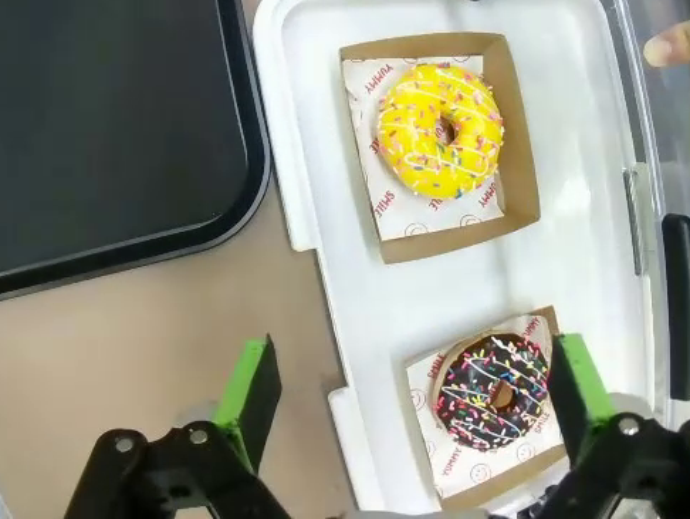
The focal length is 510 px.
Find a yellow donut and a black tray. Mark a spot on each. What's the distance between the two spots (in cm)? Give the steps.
Yellow donut: pixel (436, 169), depth ≈ 33.1 cm
Black tray: pixel (104, 135), depth ≈ 29.4 cm
Offset across the image ≈ 21.6 cm
Depth offset = 33.1 - 29.4 = 3.7 cm
Distance = √(offset across the image² + depth offset²) = √(21.6² + 3.7²) = 21.9 cm
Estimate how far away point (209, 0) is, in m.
0.318
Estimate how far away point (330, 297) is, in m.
0.320
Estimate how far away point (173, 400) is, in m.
0.307
